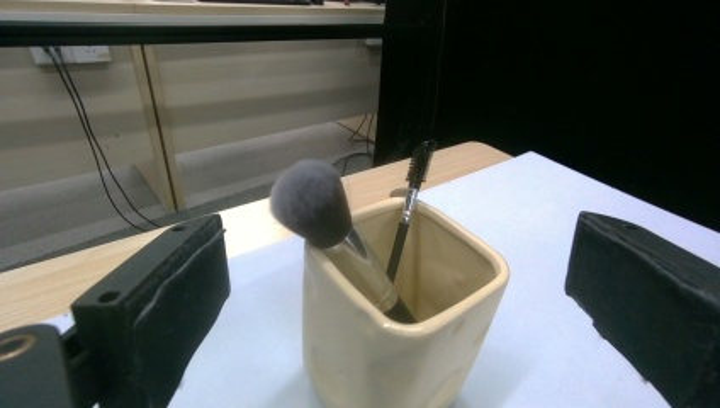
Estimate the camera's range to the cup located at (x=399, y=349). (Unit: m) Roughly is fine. around 0.14m
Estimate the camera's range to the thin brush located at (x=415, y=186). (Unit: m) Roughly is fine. around 0.21m
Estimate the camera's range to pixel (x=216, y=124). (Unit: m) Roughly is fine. around 1.38m
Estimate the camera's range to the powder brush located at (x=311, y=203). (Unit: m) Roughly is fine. around 0.15m
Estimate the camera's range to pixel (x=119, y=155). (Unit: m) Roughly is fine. around 1.20m
